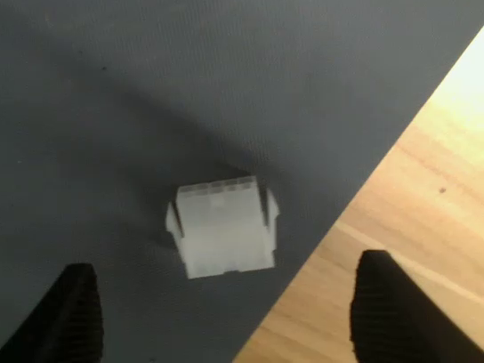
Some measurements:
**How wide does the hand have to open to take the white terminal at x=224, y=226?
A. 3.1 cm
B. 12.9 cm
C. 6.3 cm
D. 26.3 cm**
A

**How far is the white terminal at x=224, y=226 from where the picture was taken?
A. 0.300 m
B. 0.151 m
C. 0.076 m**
B

